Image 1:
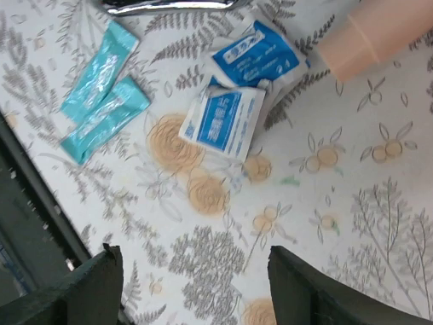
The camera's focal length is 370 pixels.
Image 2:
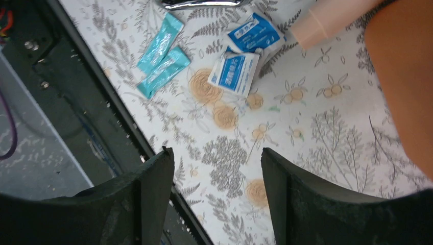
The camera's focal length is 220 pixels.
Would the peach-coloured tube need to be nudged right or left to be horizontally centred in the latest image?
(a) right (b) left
(b)
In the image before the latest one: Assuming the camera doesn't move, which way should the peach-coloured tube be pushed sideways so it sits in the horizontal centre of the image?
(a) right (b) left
(b)
